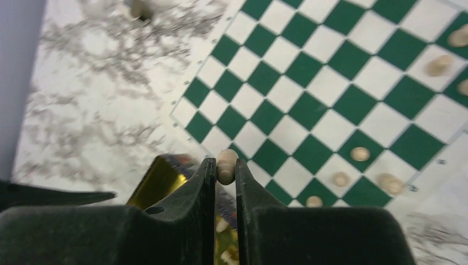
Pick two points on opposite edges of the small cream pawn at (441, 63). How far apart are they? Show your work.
True size ≈ 2.6 cm
Opposite edges: (427, 73), (451, 57)
Apparent size = √((451 − 427)² + (73 − 57)²) = 29 px
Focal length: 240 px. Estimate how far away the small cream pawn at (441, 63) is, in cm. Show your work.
Distance from the camera = focal length × true size / apparent size = 240 × 2.6 / 29 = 21.5 cm
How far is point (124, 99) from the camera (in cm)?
42.3
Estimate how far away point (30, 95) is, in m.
0.549
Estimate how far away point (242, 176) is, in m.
0.109
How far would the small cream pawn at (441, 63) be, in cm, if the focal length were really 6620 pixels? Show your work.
Distance from the camera = focal length × true size / apparent size = 6620 × 2.6 / 29 = 593.5 cm
